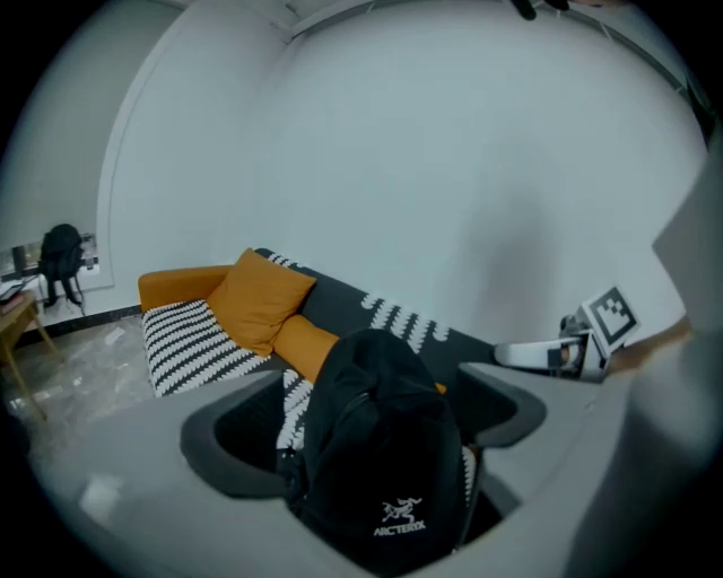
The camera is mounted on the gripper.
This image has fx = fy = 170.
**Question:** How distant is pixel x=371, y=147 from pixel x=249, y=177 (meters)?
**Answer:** Approximately 0.854 meters

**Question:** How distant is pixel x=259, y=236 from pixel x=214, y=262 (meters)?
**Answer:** Approximately 0.672 meters

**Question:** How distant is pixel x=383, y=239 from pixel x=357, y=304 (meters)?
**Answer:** Approximately 0.244 meters

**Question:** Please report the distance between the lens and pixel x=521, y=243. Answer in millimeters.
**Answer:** Approximately 397 millimeters

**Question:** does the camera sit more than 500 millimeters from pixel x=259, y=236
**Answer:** Yep

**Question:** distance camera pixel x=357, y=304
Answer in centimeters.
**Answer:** Approximately 58.3 centimeters

